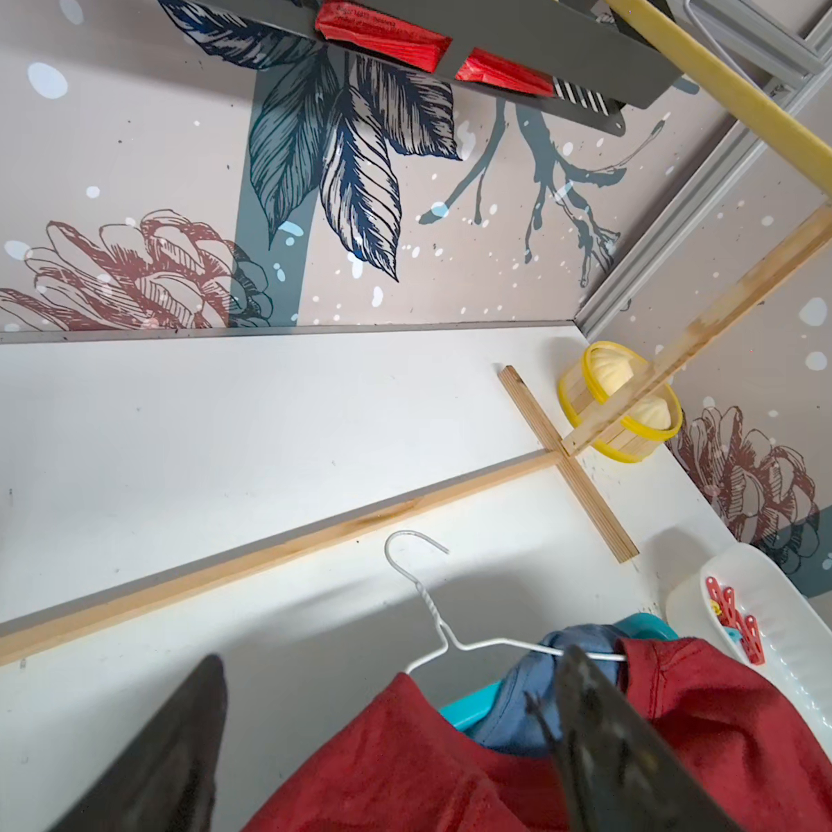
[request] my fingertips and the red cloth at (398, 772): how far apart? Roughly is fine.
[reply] Close to 7 in.
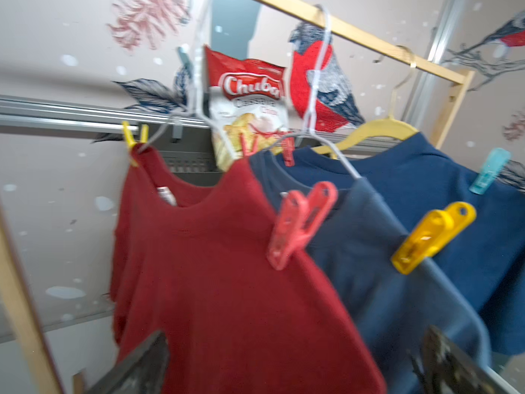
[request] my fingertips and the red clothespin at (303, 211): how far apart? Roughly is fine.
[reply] Close to 2 in.
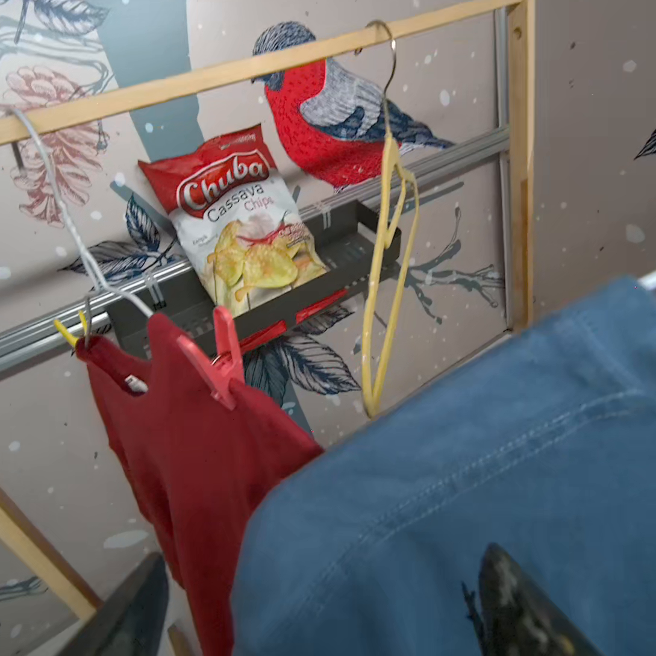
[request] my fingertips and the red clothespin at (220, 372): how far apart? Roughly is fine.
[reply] Close to 5 in.
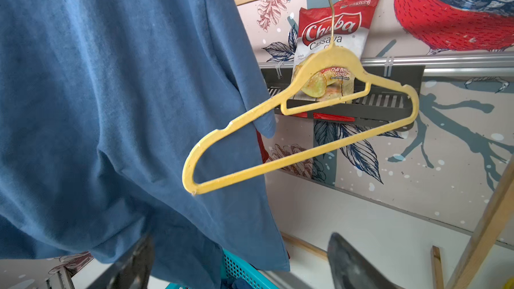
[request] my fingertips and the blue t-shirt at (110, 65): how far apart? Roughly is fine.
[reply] Close to 6 in.
